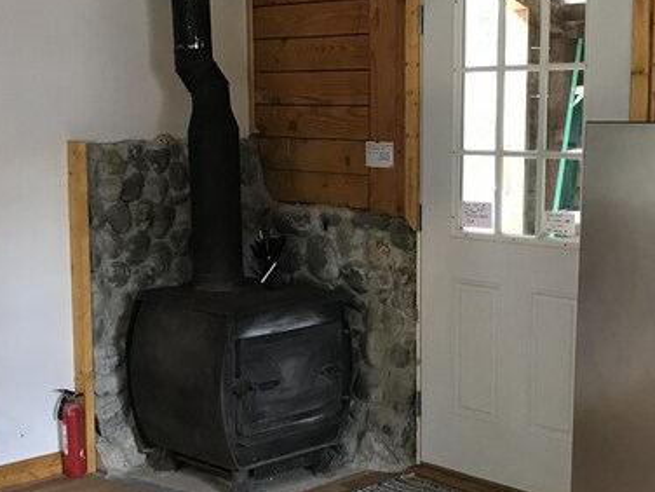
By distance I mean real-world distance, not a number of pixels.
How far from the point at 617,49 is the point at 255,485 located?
2038 millimetres

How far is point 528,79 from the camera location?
4064 millimetres

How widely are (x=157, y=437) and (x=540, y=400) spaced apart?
1480mm

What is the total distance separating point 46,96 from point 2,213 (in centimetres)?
47

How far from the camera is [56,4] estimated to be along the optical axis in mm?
4383

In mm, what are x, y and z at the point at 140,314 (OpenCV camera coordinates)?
(-729, 268, 4514)

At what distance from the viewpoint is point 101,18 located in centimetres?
452

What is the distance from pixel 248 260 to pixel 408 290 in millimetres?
814

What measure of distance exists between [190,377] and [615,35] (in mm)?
1890

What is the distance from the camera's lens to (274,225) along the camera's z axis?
494 cm

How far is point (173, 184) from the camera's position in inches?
185

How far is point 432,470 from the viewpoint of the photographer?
452 centimetres

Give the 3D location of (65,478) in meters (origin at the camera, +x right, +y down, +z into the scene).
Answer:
(-1.02, 0.91, 4.51)

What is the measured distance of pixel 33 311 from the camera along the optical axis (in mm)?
4431

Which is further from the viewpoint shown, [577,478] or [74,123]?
[74,123]

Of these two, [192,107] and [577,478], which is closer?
[577,478]

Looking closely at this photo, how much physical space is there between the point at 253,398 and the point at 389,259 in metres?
0.81

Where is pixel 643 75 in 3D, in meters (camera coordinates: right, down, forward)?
(1.00, -0.54, 3.71)

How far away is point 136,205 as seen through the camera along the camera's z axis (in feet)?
15.1

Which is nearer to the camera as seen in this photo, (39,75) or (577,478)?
(577,478)

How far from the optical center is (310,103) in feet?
15.8
